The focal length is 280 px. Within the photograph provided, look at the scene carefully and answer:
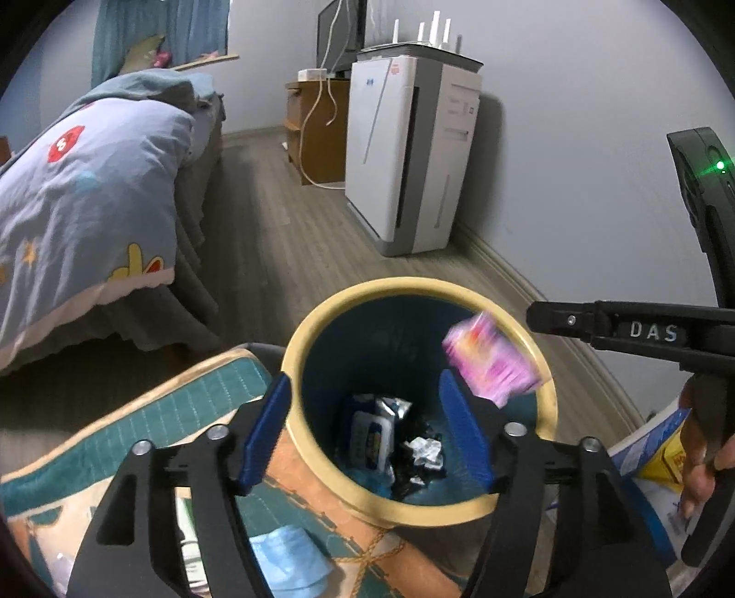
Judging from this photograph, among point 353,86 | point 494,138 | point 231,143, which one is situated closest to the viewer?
point 494,138

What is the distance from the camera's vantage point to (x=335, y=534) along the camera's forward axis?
0.157 meters

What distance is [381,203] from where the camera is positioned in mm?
752

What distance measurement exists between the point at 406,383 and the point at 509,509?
1.270 ft

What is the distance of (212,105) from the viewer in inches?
25.74

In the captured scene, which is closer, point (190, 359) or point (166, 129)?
point (166, 129)

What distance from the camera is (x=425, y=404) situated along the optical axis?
439 mm

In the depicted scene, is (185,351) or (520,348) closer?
(520,348)

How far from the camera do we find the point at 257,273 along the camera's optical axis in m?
0.726

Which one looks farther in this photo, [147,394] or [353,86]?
[353,86]

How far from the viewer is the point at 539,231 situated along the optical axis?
597mm

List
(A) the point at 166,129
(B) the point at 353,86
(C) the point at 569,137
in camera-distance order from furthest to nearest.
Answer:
(B) the point at 353,86
(C) the point at 569,137
(A) the point at 166,129

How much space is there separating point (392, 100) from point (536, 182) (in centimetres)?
40.2

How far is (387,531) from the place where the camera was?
16.1 cm

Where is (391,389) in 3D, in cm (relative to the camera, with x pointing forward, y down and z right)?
(42.3, 13.1, 3.7)

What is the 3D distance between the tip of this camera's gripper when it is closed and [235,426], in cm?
6.9

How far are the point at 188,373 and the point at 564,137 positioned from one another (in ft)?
2.574

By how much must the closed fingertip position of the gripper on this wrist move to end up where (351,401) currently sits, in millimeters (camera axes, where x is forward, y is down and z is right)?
(263, 106, -24)

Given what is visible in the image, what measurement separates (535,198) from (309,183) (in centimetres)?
98.3

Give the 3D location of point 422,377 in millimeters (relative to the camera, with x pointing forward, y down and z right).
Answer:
(414, 112, 83)

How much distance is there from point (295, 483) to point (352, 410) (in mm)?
211

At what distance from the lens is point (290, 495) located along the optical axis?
176 millimetres

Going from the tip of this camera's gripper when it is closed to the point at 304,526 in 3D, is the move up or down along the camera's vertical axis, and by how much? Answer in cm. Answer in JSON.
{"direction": "down", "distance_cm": 13.0}

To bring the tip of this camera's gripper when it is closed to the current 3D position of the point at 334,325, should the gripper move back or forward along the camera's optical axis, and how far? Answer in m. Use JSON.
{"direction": "forward", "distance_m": 0.159}

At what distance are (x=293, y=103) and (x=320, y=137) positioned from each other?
0.985 feet

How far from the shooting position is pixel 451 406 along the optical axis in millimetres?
98

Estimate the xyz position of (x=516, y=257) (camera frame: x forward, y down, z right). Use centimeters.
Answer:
(69.5, -12.8, 40.6)
